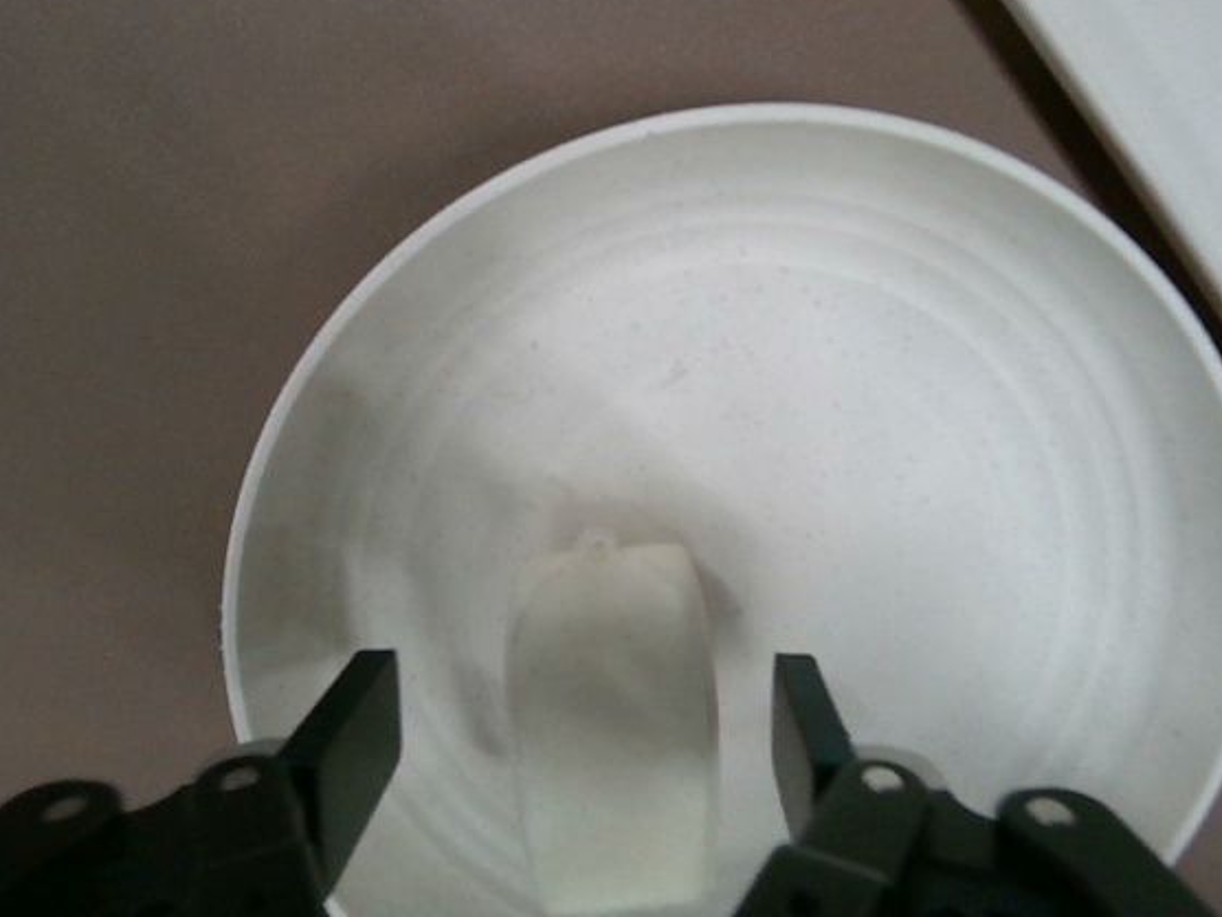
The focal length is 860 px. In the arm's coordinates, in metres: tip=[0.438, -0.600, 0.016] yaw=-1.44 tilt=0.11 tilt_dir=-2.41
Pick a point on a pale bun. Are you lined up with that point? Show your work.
Pale bun: pixel (614, 731)
Spot straight below the gripper: (584, 721)
Error right in the image: about 0.006 m
Error up in the image: about 0.006 m
Image right, in the arm's axes = (cos(yaw), sin(yaw)) = (cos(-1.44), sin(-1.44)) = (0.130, -0.991)
Image up, in the arm's axes = (-sin(yaw), cos(yaw)) = (0.991, 0.130)
Move = error right * image right + error up * image up = 0.006 * (0.130, -0.991) + 0.006 * (0.991, 0.130) = (0.007, -0.005) m
Goal = tip + move = (0.438, -0.600) + (0.007, -0.005) = (0.445, -0.605) m
Length of the move = sqrt(0.007^2 + (-0.005)^2) = 0.009 m
Lined up (within 0.02 m)? 0.009 < 0.02, so yes
